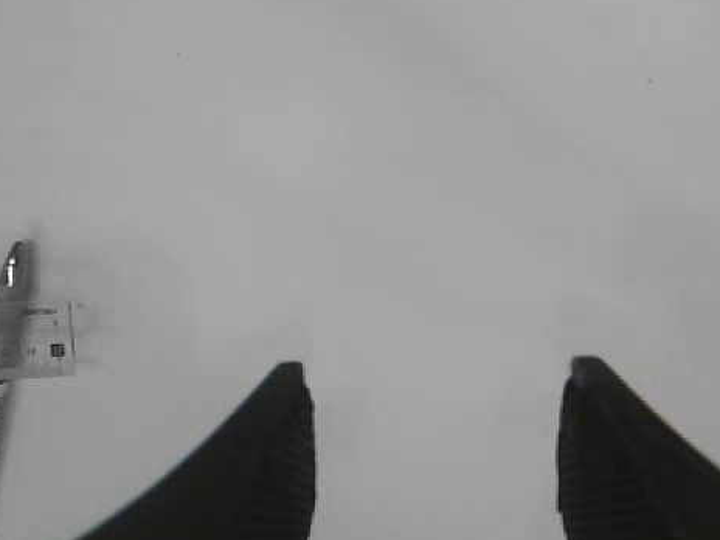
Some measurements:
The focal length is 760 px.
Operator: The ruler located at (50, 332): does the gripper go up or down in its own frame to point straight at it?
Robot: down
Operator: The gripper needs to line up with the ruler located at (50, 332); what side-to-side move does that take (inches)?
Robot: left: 6
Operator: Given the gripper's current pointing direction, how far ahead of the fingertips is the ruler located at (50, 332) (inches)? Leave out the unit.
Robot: 6
